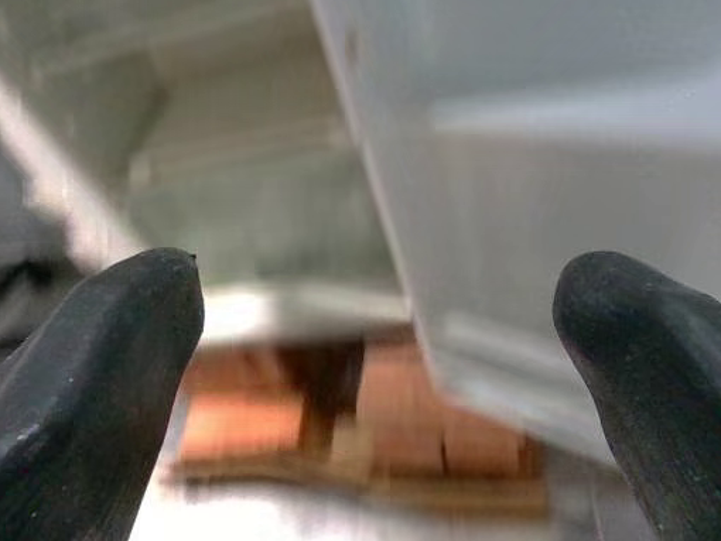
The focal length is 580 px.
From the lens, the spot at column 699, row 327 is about 7.1 cm away.
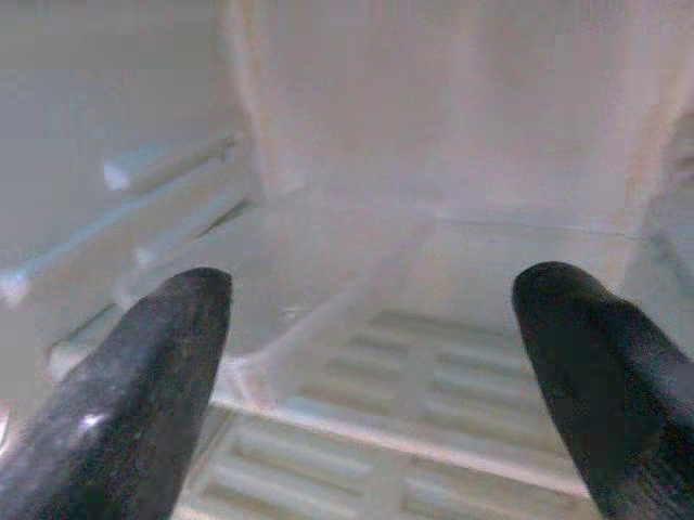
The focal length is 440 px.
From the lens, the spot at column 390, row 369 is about 40.8 cm away.
